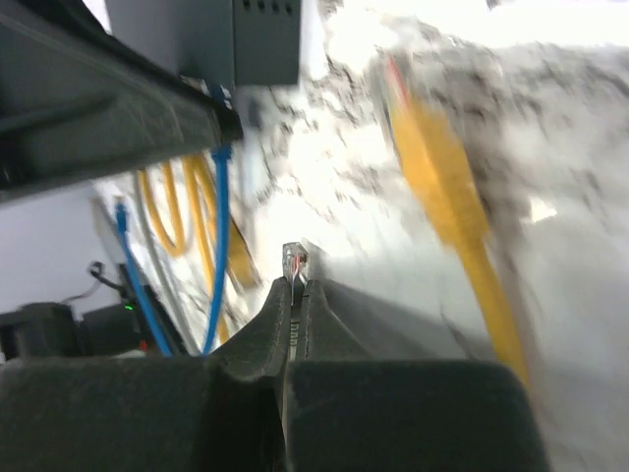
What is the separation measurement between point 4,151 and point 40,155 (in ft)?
0.035

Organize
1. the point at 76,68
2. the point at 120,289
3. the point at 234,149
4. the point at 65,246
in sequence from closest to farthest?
1. the point at 76,68
2. the point at 234,149
3. the point at 120,289
4. the point at 65,246

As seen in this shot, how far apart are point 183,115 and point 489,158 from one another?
0.096m

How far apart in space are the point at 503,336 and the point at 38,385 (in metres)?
0.087

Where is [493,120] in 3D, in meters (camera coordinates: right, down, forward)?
(0.038, -0.025, 0.083)

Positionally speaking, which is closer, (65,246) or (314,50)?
(314,50)

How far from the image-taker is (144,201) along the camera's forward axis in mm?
328

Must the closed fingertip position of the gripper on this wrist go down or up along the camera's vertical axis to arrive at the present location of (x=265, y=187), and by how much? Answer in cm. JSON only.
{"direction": "up", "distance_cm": 4.2}

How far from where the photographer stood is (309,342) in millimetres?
86

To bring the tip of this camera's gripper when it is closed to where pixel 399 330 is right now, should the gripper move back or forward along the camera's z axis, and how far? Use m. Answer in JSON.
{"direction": "back", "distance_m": 0.028}

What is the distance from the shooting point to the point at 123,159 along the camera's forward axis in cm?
13.3

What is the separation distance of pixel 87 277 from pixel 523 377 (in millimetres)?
788

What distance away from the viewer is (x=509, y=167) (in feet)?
0.270

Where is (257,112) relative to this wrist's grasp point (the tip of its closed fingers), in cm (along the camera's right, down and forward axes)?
(-1.9, -7.2, 1.1)

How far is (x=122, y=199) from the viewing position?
1.452ft

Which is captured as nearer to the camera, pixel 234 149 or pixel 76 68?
pixel 76 68

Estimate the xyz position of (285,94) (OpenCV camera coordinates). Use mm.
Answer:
(-12, -53, 142)

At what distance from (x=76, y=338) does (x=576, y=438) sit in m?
0.464

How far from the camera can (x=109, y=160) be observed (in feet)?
0.436

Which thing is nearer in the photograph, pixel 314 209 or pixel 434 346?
pixel 434 346

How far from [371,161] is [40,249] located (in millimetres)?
718

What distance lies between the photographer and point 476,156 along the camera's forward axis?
0.088 metres

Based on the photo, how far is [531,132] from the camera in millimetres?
77

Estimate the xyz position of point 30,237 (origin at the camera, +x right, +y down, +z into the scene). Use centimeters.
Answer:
(-47.2, -0.1, 62.9)

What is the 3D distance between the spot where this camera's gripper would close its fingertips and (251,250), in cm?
5.4

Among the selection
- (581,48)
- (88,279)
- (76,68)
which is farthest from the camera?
(88,279)

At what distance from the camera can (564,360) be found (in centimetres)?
8.2
